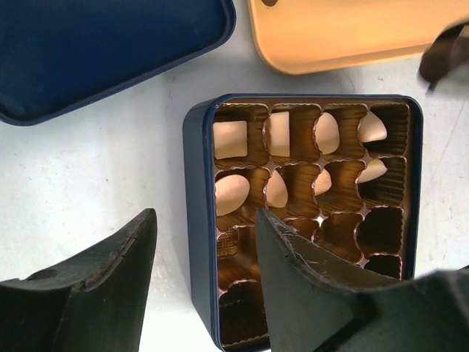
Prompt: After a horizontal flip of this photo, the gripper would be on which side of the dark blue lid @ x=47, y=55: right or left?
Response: left

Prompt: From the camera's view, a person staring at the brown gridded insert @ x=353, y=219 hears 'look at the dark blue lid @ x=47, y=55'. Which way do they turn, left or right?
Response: left

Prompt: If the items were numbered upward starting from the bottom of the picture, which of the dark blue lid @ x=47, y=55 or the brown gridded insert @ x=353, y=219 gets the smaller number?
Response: the brown gridded insert

